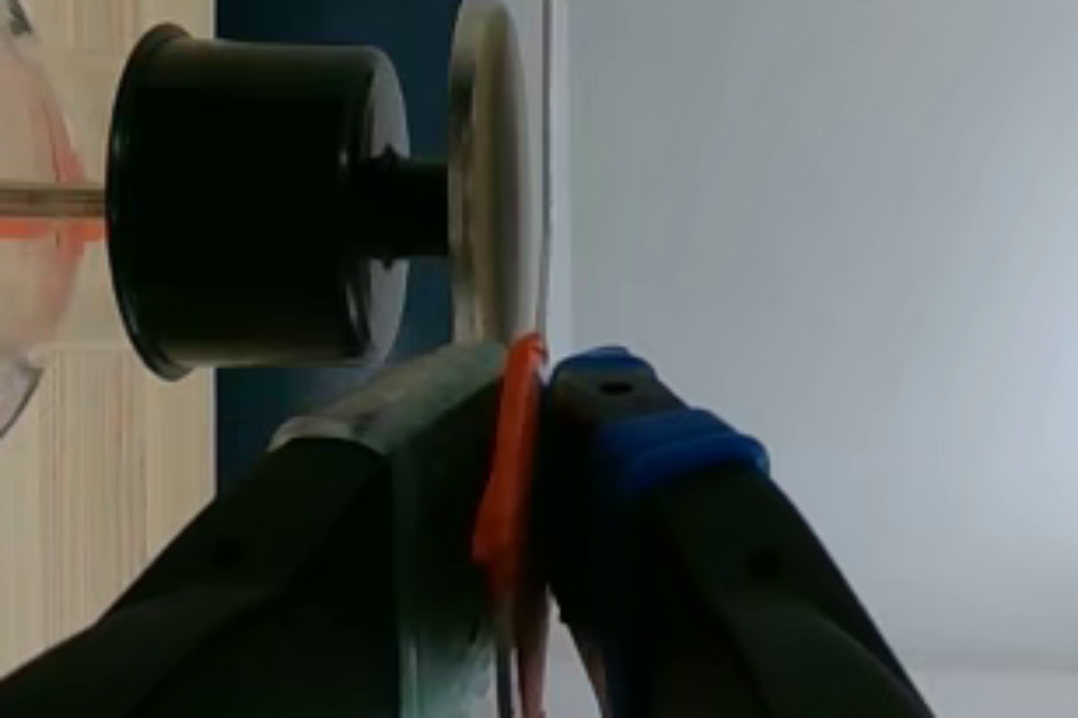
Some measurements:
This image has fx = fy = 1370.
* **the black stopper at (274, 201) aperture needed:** 1.3 inches
